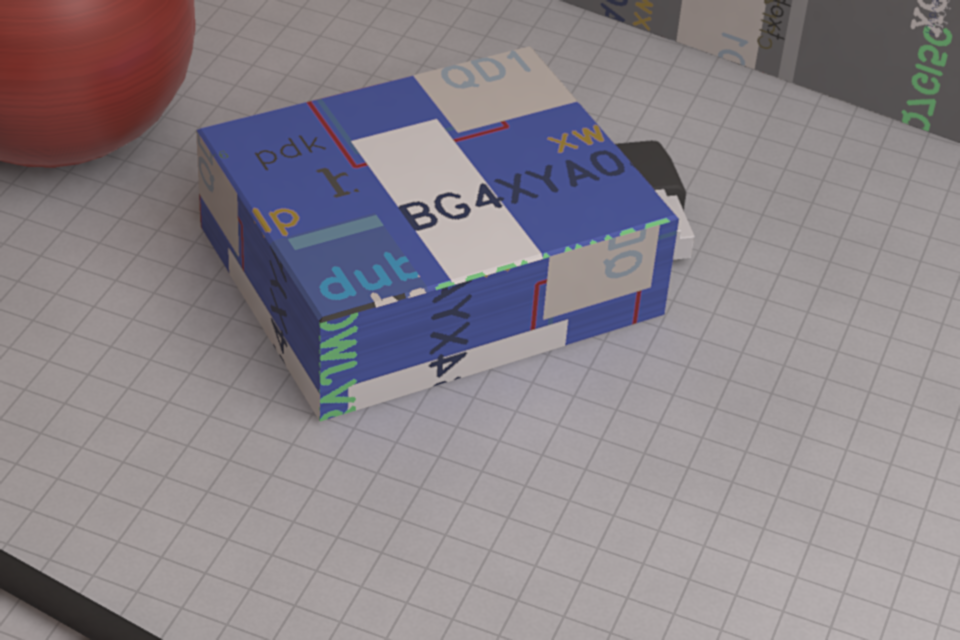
Does the box at (431, 228) surpass 4cm in width?
Yep
Estimate the camera's range to the box at (431, 228).
44.1cm
